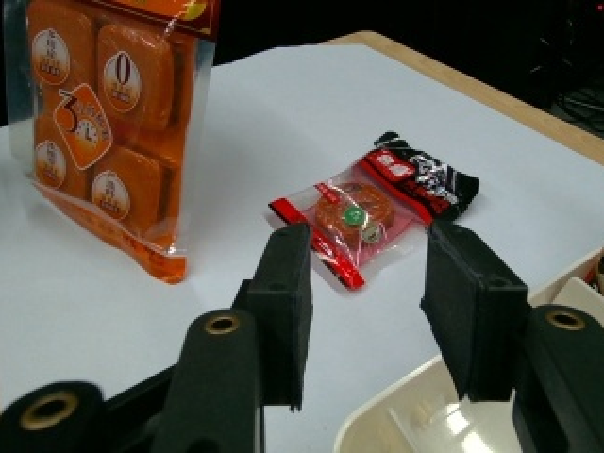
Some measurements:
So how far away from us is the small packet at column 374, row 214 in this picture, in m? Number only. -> 0.322
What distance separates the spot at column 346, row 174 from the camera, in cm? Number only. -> 35.8
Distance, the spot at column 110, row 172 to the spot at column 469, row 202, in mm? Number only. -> 277
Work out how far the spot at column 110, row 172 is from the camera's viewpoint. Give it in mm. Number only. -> 301
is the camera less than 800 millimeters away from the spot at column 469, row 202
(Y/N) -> Y
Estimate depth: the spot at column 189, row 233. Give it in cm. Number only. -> 35.1
